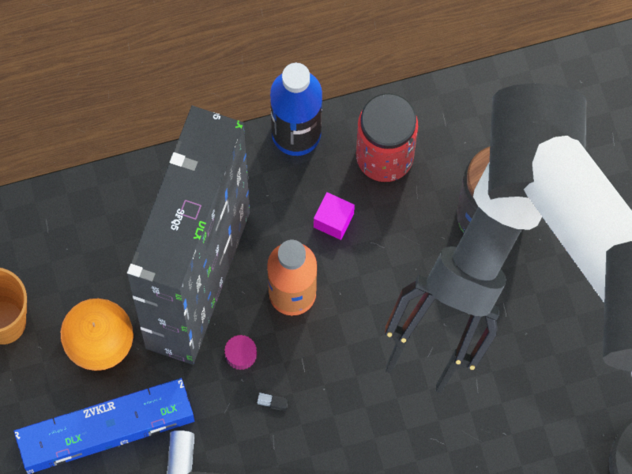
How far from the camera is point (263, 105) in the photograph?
139.63 inches

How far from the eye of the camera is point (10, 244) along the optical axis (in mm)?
2788

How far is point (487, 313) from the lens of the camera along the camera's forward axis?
2343 mm

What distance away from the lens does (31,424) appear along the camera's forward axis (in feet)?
8.944

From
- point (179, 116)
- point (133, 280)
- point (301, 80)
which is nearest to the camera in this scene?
point (133, 280)

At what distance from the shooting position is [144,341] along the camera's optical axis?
8.926ft

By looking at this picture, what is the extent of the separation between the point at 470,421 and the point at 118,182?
490mm

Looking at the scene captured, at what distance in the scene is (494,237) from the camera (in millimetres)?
2293

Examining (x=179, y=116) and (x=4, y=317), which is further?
(x=179, y=116)

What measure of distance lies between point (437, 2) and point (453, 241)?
87.7cm

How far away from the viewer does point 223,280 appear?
2768 mm

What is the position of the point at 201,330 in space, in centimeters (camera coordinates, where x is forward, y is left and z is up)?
(272.1, 12.8, -10.5)

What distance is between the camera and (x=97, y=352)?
8.807ft

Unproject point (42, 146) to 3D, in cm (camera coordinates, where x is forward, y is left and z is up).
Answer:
(352.6, 39.7, 13.1)

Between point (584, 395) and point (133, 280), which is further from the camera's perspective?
point (584, 395)

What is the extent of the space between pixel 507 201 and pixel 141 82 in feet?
4.522

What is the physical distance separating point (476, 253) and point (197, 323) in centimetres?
46.6
